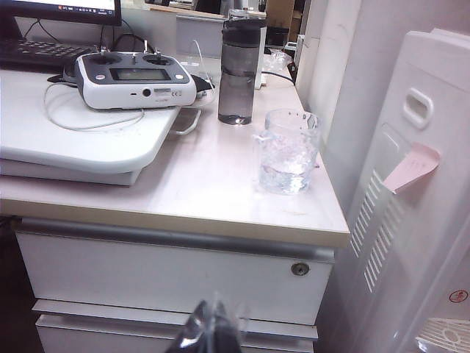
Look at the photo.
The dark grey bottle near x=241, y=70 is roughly 68 millimetres across.
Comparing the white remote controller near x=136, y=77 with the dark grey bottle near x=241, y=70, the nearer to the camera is the white remote controller.
